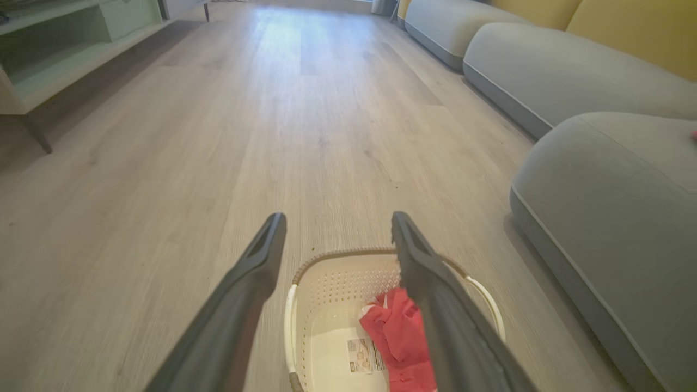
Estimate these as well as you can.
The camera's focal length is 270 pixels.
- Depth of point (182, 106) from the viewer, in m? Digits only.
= 1.092
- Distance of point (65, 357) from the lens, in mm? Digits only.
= 426
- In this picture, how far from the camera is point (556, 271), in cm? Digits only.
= 59.4
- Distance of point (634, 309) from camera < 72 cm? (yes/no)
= Yes.
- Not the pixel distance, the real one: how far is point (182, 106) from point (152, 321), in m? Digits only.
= 0.902
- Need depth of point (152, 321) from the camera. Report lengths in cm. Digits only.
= 48.6
